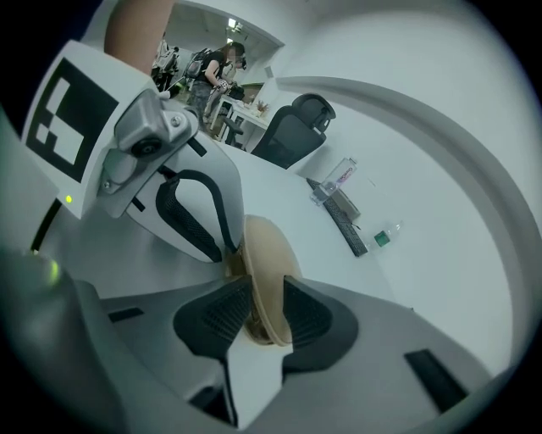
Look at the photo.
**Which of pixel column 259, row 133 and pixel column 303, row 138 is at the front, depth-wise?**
Pixel column 303, row 138.

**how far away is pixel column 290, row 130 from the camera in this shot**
0.651 m.

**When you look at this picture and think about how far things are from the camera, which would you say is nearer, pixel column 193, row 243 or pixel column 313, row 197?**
Pixel column 193, row 243.

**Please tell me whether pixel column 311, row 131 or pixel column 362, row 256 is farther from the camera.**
Pixel column 311, row 131.

